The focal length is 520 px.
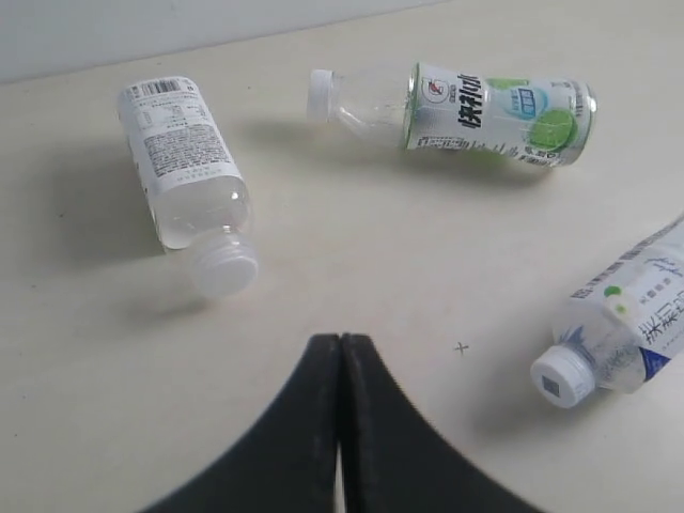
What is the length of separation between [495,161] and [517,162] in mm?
20

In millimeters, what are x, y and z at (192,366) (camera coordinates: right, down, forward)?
(-88, 80, 316)

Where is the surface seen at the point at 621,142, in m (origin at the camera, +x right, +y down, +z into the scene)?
(0.256, -0.082, 0.482)

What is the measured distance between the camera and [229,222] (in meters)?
0.34

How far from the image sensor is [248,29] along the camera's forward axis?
53.5 cm

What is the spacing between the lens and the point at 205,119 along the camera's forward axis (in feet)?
1.21

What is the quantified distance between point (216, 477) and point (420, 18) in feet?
1.98

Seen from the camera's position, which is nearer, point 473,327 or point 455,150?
point 473,327

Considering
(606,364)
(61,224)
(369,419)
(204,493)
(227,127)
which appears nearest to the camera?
(204,493)

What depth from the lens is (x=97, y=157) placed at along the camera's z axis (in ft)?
1.37

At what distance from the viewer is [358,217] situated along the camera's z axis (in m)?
0.40

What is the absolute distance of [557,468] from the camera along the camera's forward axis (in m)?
0.30

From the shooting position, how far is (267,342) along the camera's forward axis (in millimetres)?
329

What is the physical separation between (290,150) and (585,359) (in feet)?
0.89

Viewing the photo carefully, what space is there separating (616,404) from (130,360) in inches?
11.58

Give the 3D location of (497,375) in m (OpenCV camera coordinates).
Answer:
(0.098, 0.089, 0.329)

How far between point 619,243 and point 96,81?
46.1cm

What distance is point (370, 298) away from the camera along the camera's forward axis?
35.6 cm

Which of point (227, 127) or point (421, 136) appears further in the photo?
point (227, 127)

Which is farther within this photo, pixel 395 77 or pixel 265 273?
pixel 395 77

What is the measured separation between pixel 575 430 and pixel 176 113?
1.060ft

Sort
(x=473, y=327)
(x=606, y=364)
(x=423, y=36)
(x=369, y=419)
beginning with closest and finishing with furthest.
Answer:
(x=369, y=419), (x=606, y=364), (x=473, y=327), (x=423, y=36)

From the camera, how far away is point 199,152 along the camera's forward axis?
34.3 cm
